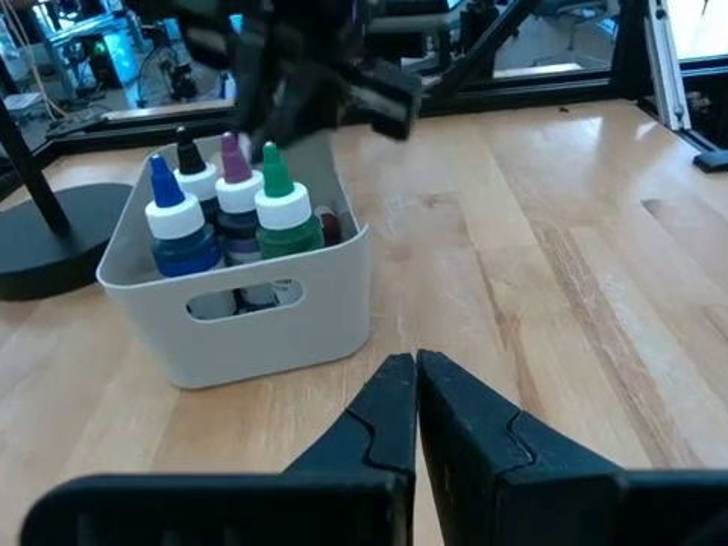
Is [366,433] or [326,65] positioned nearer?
[366,433]

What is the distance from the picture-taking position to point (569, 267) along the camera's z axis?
33.4cm

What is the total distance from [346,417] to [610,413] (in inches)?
8.28

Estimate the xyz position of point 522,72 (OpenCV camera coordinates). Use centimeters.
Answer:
(20.9, -26.5, 64.9)

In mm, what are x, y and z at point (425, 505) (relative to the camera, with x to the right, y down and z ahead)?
(26, 101, 210)

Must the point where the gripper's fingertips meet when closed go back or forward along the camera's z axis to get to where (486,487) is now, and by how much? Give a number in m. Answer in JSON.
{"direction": "back", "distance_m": 0.047}

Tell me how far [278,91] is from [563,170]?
0.888 ft

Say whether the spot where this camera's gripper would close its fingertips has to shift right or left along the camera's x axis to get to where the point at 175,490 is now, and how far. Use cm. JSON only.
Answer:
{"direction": "left", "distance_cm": 2.4}

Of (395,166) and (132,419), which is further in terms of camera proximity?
(395,166)

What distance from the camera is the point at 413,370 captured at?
94 mm

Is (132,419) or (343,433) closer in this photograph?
(343,433)

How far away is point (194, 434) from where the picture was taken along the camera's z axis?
0.25 m

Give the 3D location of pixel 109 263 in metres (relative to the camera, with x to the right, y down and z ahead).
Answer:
(-0.128, -0.005, 0.246)

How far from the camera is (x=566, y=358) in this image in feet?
0.88

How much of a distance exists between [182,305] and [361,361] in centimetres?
10.5

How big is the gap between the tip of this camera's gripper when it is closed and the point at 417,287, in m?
0.23

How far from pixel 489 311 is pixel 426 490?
12.7 cm

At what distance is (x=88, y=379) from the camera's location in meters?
0.29

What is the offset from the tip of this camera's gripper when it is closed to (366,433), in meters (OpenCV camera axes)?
(-0.010, 0.002, -0.042)

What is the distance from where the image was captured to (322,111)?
33.9 centimetres

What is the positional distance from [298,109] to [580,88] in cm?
42.0

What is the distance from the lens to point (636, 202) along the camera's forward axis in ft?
1.29

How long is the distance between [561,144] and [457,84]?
6.50 inches

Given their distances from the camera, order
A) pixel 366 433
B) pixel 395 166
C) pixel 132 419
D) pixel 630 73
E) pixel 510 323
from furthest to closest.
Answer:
1. pixel 630 73
2. pixel 395 166
3. pixel 510 323
4. pixel 132 419
5. pixel 366 433

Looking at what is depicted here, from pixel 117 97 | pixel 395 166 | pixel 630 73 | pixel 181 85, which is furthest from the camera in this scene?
pixel 117 97

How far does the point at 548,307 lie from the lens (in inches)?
12.01

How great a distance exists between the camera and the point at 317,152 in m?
0.39
